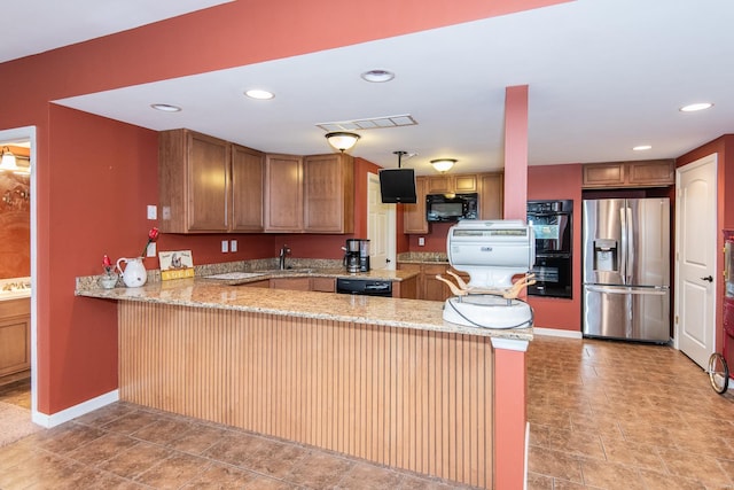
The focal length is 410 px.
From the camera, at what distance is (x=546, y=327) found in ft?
17.1

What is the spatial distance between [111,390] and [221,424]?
1008 mm

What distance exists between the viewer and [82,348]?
2893 millimetres

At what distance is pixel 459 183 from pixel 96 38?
4.54 meters

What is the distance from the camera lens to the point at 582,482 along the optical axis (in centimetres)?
218

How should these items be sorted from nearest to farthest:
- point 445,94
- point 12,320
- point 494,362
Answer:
point 494,362 → point 445,94 → point 12,320

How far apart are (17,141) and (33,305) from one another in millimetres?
1157

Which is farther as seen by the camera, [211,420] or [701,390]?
[701,390]

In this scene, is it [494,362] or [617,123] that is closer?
[494,362]

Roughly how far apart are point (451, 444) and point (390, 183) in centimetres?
283

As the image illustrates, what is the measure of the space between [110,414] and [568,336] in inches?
191

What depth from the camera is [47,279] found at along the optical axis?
267 cm

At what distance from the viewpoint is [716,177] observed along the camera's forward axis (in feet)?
12.1

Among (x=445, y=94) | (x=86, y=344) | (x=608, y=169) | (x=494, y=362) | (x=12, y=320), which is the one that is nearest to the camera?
(x=494, y=362)

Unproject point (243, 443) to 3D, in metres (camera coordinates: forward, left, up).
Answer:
(2.55, 0.77, -1.24)

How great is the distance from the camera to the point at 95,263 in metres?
2.94

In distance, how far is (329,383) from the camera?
2.49 m

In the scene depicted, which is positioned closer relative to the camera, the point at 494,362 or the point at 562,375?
the point at 494,362

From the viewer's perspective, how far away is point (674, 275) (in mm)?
4629

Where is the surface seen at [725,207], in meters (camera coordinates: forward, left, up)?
(3.58, -3.14, 0.33)

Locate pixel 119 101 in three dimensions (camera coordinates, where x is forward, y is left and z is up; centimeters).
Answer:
(263, 159, 92)

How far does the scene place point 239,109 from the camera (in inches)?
110

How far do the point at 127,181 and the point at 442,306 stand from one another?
8.42ft
